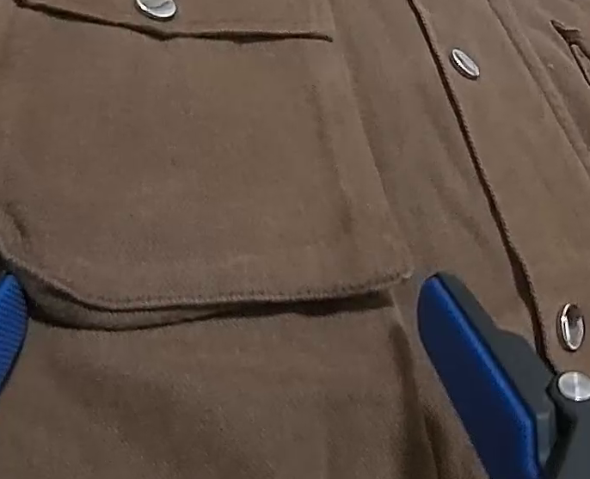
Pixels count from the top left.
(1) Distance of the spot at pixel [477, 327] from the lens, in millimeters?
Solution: 94
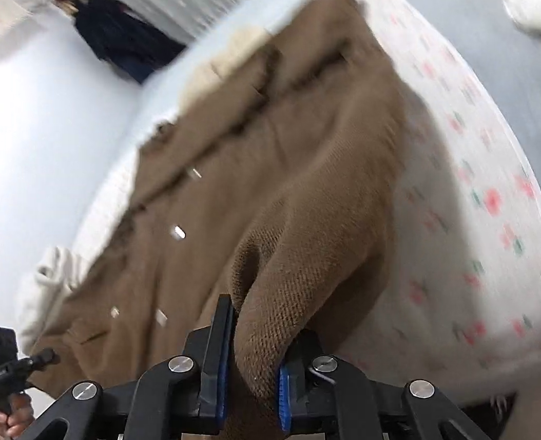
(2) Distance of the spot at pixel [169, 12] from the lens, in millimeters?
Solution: 2116
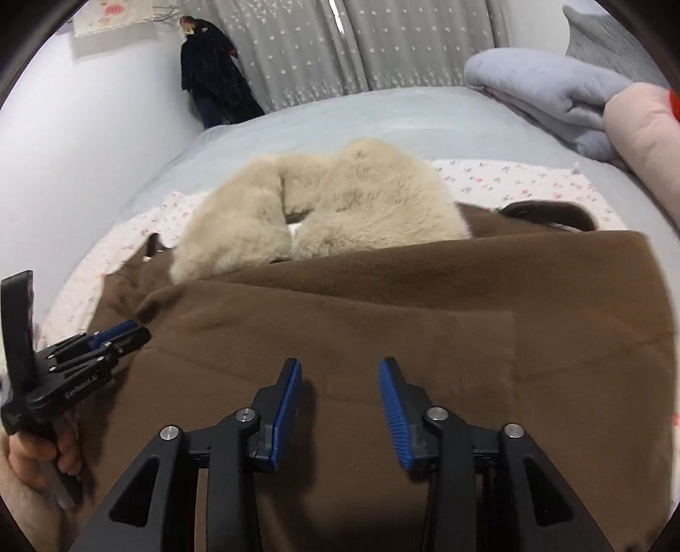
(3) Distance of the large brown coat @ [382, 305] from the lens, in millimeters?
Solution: 135
